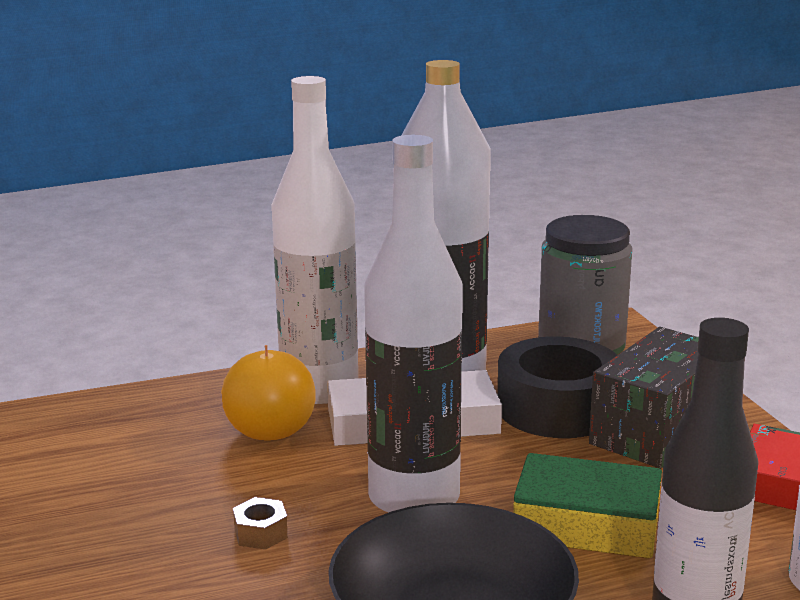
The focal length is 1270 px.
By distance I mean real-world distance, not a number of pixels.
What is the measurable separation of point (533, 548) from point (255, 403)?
287 mm

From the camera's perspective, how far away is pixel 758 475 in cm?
102.3

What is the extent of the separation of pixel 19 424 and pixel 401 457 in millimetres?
389

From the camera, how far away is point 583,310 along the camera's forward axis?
4.082 ft

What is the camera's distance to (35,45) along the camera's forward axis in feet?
12.582

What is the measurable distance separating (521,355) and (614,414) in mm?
123

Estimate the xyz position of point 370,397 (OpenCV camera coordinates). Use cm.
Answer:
(-2.3, 7.7, 99.9)

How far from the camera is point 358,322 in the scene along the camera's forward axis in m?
3.020

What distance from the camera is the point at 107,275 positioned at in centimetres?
331.0

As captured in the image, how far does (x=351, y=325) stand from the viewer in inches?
46.68

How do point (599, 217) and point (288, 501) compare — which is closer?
point (288, 501)

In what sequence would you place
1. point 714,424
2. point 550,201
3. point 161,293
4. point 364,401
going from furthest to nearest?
point 550,201, point 161,293, point 364,401, point 714,424

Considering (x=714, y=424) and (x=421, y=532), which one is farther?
(x=421, y=532)

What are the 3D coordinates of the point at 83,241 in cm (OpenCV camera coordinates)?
(-88.7, -16.4, 354.8)

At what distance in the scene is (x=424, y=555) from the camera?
37.44 inches

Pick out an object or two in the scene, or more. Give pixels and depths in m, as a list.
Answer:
- bottle (709,478): 0.801 m
- nut (260,523): 0.972 m

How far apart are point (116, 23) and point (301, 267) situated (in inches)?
118.01

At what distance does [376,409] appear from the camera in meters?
0.994
